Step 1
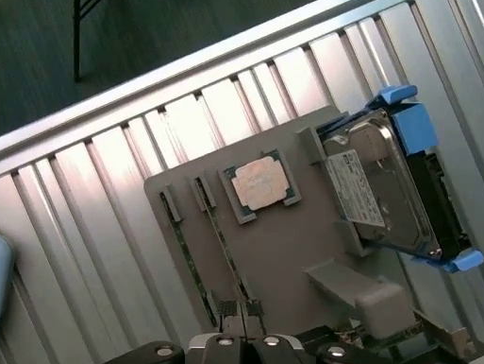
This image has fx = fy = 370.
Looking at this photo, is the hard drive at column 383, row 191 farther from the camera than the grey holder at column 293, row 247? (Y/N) N
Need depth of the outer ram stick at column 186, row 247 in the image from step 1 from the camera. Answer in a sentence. The outer ram stick at column 186, row 247 in the image from step 1 is at a depth of 0.356 meters.
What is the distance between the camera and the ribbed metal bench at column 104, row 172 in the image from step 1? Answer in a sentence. The ribbed metal bench at column 104, row 172 in the image from step 1 lies at roughly 0.366 meters from the camera.
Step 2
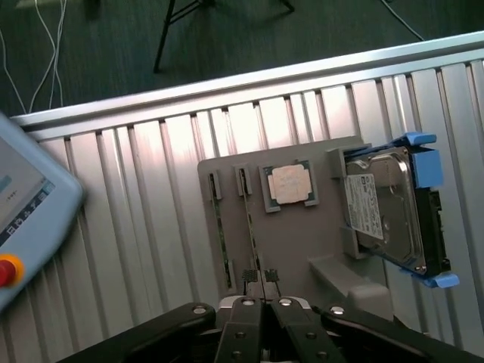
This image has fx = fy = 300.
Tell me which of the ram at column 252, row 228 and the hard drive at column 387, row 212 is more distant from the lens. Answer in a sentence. Comparing the hard drive at column 387, row 212 and the ram at column 252, row 228, the more distant object is the ram.
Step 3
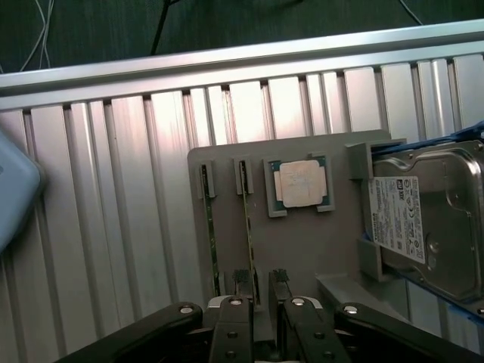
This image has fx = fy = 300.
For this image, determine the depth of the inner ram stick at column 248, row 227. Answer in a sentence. Measured from the camera, the inner ram stick at column 248, row 227 is 0.287 meters away.
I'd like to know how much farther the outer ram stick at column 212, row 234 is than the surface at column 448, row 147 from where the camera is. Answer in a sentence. Depth-wise, the outer ram stick at column 212, row 234 exceeds the surface at column 448, row 147 by 0.110 meters.
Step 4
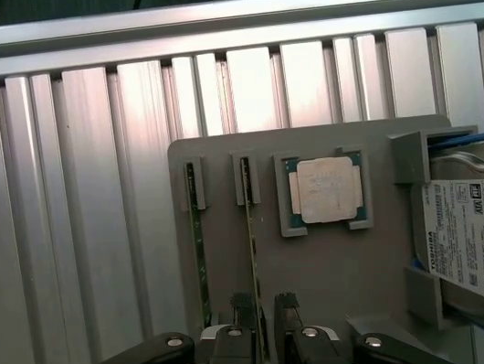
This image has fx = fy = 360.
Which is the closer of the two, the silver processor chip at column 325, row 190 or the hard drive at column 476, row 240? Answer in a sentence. Between the silver processor chip at column 325, row 190 and the hard drive at column 476, row 240, the one closer to the camera is the hard drive.
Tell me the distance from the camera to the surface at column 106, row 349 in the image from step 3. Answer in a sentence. Measured from the camera, the surface at column 106, row 349 in the image from step 3 is 0.078 meters away.
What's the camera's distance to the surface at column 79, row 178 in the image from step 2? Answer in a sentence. The surface at column 79, row 178 in the image from step 2 lies at roughly 0.368 meters from the camera.
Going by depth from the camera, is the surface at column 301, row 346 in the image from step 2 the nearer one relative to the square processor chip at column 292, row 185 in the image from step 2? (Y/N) Y
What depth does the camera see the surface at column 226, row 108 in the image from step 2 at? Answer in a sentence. The distance from the camera to the surface at column 226, row 108 in the image from step 2 comes out to 0.377 meters.
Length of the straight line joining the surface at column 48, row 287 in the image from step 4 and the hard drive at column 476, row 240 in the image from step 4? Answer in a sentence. The Euclidean distance from the surface at column 48, row 287 in the image from step 4 to the hard drive at column 476, row 240 in the image from step 4 measures 0.277 meters.
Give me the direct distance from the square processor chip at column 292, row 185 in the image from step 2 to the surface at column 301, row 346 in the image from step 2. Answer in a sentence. The vector from the square processor chip at column 292, row 185 in the image from step 2 to the surface at column 301, row 346 in the image from step 2 has a length of 0.281 meters.
